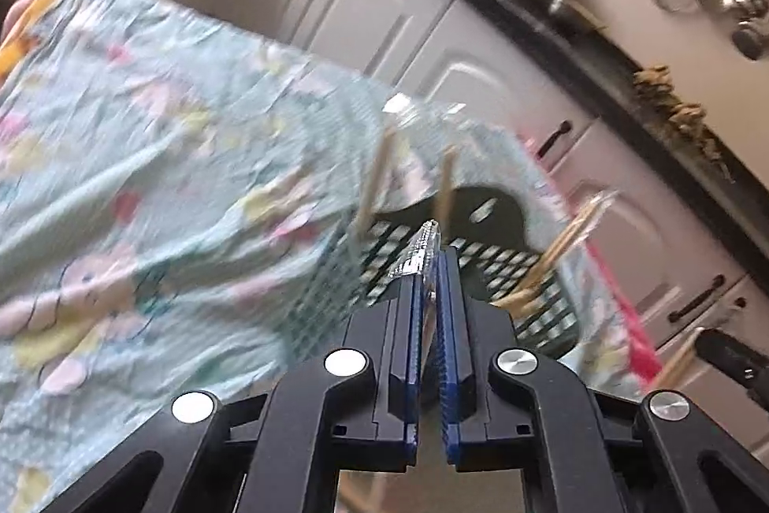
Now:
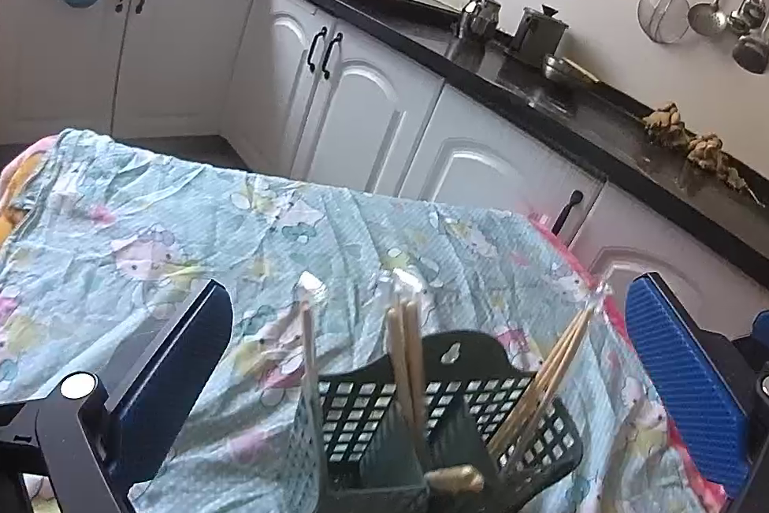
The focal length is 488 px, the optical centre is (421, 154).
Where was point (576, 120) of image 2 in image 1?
[577, 55]
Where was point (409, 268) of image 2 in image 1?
[411, 152]
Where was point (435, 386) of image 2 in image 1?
[459, 243]
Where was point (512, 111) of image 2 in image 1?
[518, 32]
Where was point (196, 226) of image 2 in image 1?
[213, 77]
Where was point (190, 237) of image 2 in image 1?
[206, 86]
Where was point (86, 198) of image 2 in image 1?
[104, 35]
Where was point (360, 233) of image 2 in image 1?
[367, 113]
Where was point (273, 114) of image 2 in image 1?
[272, 1]
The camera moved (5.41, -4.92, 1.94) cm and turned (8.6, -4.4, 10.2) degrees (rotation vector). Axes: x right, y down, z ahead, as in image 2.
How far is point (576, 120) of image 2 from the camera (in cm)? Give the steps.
Same point in image 1: (577, 55)
Lens distortion: too large to triangulate
Estimated depth ≈ 87.1 cm
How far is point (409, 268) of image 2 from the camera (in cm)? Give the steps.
Same point in image 1: (411, 152)
Lens distortion: small
Without the rotation = (411, 152) rotated by (-8.6, 4.4, -10.2) degrees = (455, 224)
Disparity in x = 455 - 409 = 46 px
Pixels from centre = 455 - 421 = 34 px
Depth = (focal length * move right - pixels from centre * move ahead) / disparity = (488 * 5.41 - 34 * 1.94) / 46 = (2640.08 - 65.96) / 46 = 2574.12 / 46 = 56.0 cm
